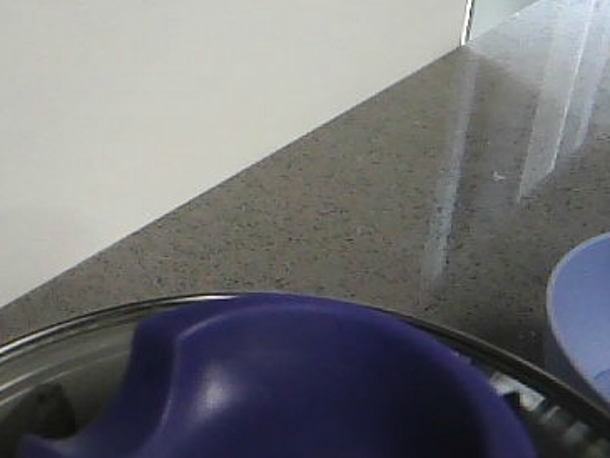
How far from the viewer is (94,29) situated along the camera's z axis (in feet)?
1.237

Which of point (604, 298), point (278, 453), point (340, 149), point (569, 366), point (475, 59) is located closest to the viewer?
point (278, 453)

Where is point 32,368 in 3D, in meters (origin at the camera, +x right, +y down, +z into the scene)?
(-0.055, 0.028, 0.166)

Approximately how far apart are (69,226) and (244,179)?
0.133m

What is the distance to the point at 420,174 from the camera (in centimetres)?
53.8

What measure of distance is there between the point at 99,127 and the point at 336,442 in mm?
328

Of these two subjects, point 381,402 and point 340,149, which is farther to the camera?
point 340,149

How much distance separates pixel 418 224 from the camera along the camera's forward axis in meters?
0.492

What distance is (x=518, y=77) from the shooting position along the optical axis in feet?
2.215

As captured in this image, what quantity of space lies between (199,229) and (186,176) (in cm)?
3.4

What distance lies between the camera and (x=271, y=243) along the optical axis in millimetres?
466

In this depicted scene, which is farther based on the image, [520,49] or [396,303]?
[520,49]

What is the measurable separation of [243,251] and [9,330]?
0.427ft

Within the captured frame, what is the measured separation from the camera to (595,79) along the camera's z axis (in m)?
0.683

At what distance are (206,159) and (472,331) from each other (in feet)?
0.604

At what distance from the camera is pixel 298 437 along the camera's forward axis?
0.349ft

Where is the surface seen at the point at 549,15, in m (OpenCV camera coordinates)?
(0.236, -0.206, 0.807)

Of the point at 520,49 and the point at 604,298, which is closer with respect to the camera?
the point at 604,298

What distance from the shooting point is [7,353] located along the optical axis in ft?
0.543

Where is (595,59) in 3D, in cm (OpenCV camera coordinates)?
(25.0, -14.6, 72.0)

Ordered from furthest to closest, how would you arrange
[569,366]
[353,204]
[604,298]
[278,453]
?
[353,204], [604,298], [569,366], [278,453]

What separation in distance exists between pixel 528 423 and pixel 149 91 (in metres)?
0.351

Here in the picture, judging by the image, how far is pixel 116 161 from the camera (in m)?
0.427
